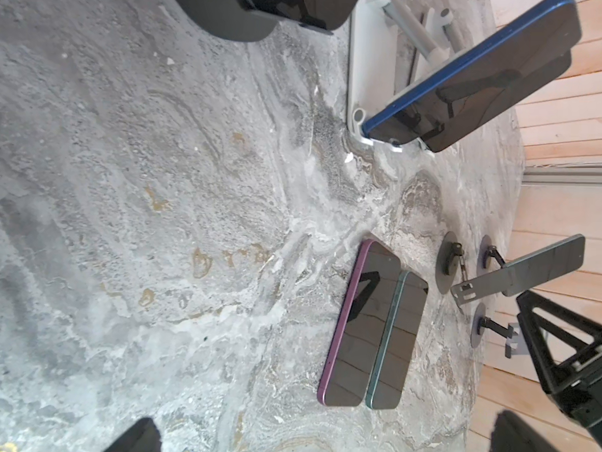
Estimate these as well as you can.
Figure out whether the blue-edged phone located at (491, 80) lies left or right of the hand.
right
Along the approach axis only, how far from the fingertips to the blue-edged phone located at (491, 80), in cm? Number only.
20.8
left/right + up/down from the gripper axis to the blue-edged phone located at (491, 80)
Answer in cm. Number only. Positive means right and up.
(12.5, 7.1)
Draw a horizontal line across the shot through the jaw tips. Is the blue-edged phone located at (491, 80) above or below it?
above
